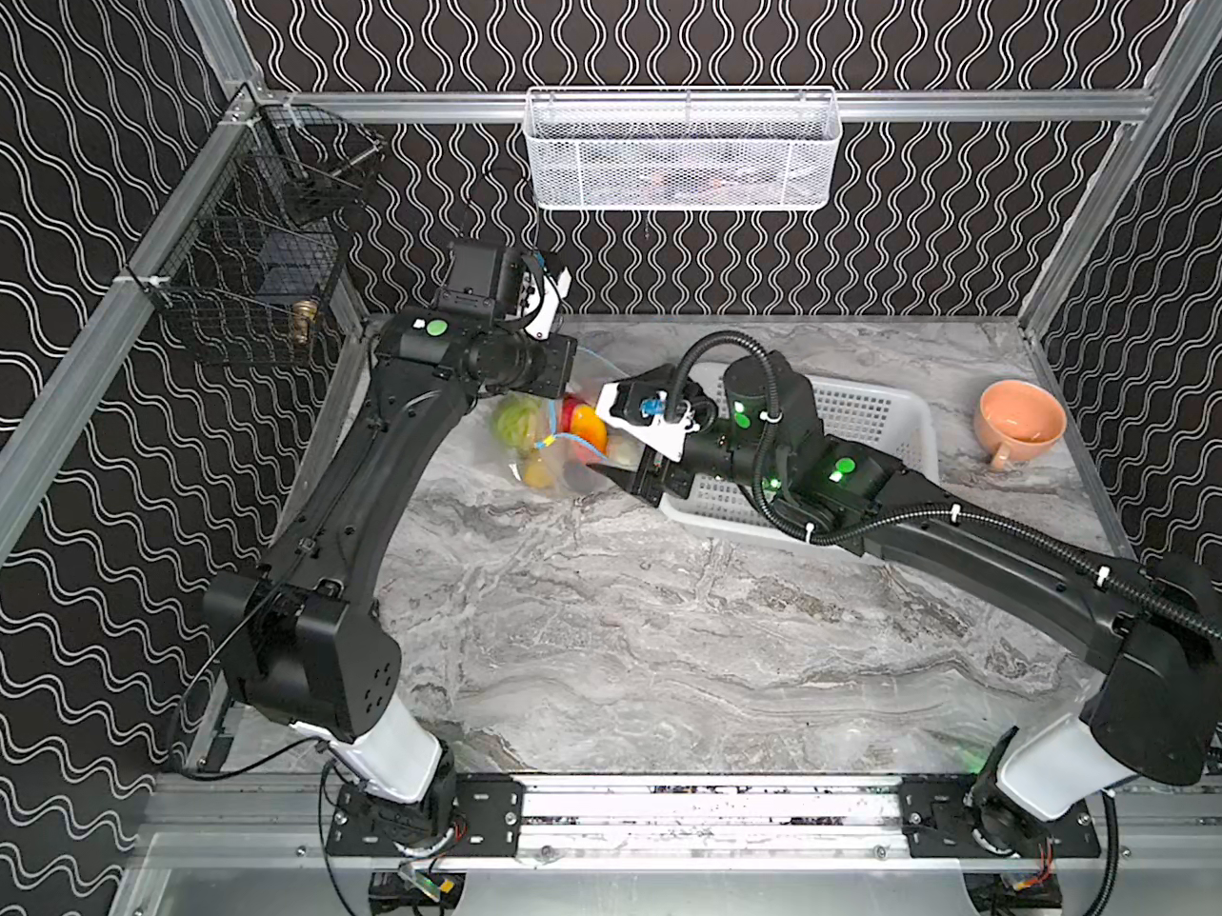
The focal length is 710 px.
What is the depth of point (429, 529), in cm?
98.0
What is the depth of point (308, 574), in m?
0.44
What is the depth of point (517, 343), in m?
0.67
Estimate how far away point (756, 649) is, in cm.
87.9
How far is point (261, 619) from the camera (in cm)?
47.5
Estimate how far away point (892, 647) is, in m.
0.88
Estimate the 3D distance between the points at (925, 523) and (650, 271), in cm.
77.2
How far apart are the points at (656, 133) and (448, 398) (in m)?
0.28
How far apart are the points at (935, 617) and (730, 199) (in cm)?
59.6
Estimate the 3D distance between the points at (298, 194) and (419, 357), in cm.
56.9
